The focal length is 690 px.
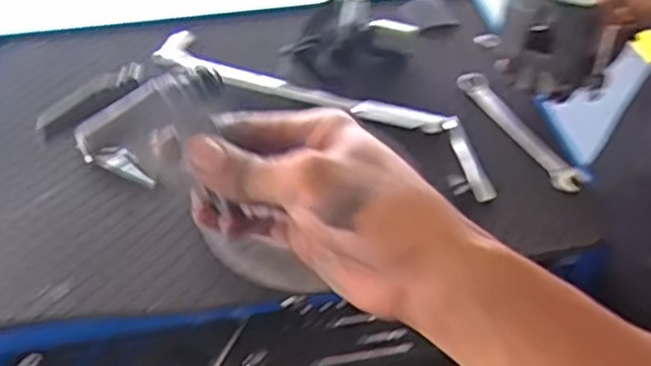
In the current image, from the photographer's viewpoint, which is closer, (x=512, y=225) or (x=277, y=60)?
(x=512, y=225)

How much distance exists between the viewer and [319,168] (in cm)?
31.5

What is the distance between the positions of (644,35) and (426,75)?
0.250 m

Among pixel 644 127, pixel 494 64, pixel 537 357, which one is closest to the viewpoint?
pixel 537 357

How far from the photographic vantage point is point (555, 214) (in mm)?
734

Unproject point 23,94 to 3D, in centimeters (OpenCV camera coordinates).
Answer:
(-36.6, -10.8, 83.9)

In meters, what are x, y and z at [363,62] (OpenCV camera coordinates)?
(0.048, -0.153, 0.876)

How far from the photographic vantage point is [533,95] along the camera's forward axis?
2.672ft

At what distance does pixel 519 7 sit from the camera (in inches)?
30.15

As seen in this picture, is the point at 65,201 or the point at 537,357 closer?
the point at 537,357

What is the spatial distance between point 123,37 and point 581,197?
0.593m

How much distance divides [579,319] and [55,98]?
69.0cm

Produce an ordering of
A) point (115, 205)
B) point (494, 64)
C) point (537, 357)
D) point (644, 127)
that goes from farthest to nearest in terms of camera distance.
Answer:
point (494, 64) → point (115, 205) → point (644, 127) → point (537, 357)

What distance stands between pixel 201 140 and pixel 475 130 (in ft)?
1.724

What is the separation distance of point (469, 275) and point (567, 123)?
1.792 feet

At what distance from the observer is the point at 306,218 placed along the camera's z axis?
31.8cm

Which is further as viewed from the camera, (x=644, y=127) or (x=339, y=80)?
(x=339, y=80)

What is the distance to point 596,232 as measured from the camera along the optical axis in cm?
73.2

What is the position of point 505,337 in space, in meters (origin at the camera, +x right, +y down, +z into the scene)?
(0.083, 0.071, 0.318)

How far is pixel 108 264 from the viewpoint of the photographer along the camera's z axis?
666 millimetres

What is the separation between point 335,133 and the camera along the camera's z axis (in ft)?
1.143

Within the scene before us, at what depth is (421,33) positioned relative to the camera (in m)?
0.886

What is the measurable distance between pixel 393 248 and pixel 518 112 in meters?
0.566
